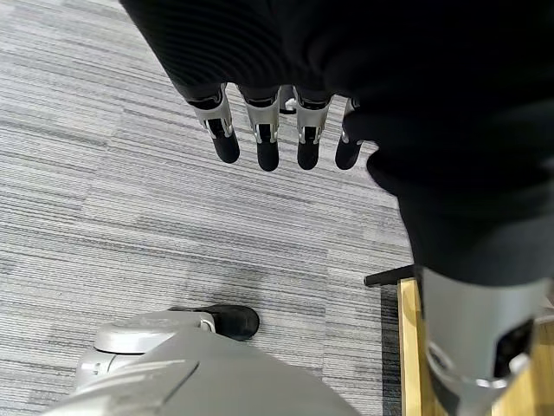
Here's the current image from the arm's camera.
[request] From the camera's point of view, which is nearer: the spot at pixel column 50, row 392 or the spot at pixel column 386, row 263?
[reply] the spot at pixel column 50, row 392
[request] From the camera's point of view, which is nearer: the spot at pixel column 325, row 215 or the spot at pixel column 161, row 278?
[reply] the spot at pixel column 161, row 278
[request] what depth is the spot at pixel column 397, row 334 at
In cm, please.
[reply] 62.0 cm
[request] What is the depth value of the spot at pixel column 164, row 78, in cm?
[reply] 69.9 cm
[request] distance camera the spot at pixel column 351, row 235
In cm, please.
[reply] 67.1 cm
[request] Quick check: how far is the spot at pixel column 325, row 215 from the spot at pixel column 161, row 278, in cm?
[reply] 39.7 cm
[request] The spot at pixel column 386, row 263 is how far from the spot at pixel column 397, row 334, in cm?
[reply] 16.0 cm
